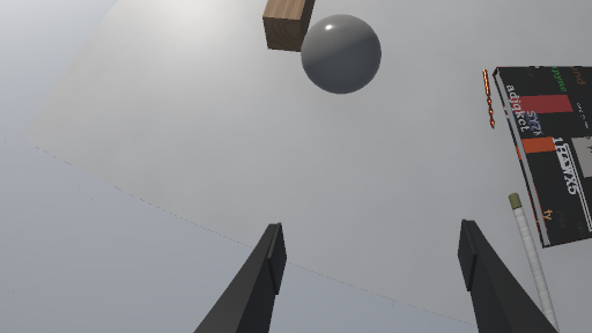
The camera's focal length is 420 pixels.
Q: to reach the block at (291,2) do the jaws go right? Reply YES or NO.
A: NO
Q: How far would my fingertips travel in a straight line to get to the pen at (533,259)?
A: The gap between the jaw tips and the pen at (533,259) is about 15.3 cm.
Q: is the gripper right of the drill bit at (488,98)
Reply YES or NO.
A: NO
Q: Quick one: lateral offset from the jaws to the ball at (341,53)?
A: To line the gripper up with the ball at (341,53), it needs to move 1.8 cm to the left.
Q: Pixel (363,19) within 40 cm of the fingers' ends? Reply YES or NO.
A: YES
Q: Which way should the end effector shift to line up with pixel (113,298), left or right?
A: The lateral correction needed for pixel (113,298) is to the left.
